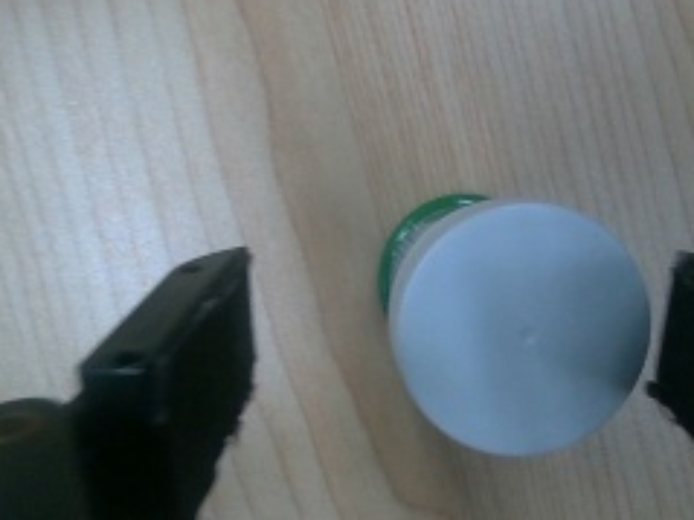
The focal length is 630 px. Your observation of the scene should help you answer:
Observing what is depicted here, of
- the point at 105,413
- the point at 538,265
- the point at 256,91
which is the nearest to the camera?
the point at 105,413

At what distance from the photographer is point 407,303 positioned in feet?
0.30

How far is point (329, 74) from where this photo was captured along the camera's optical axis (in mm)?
142

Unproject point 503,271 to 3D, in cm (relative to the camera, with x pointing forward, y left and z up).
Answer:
(9.2, -2.3, -0.2)

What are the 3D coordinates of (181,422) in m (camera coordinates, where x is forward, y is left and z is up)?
(0.074, 0.019, -0.019)

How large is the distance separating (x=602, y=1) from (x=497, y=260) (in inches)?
3.31

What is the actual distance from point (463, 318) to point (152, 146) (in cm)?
8.6

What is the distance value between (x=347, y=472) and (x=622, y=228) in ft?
0.29

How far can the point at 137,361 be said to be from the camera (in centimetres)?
7.0

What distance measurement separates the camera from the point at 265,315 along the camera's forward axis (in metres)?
0.15

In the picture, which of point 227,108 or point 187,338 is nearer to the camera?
point 187,338

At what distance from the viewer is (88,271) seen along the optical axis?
0.484 feet

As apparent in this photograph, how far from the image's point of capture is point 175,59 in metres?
0.14

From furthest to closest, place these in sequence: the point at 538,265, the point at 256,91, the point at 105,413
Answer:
the point at 256,91
the point at 538,265
the point at 105,413

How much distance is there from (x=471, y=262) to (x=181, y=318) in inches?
1.62

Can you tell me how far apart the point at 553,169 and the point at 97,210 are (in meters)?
0.10

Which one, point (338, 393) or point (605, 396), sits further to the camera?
point (338, 393)

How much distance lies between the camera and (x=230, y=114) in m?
0.14

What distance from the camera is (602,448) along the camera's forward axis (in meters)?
0.15

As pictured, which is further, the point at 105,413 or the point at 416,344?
the point at 416,344

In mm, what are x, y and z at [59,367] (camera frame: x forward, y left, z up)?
(150, 66, -25)

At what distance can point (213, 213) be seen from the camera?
14.6 cm

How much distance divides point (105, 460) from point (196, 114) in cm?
9.0
